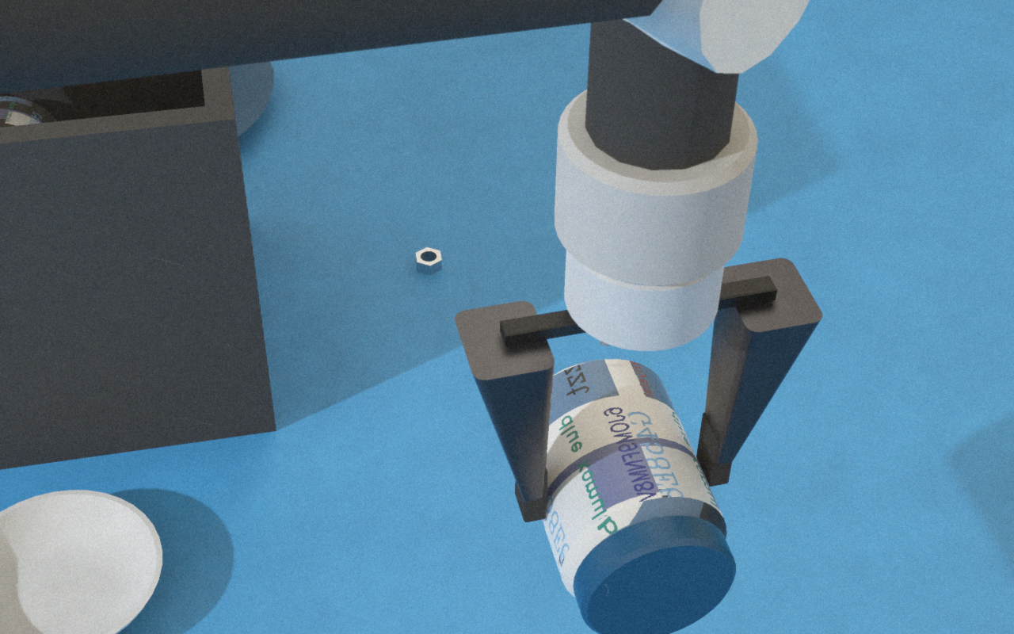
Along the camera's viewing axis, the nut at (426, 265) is 95.2cm out.
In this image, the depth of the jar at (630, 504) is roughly 56.1cm.
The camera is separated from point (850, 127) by 108.5cm.
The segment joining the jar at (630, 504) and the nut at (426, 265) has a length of 41.7cm.
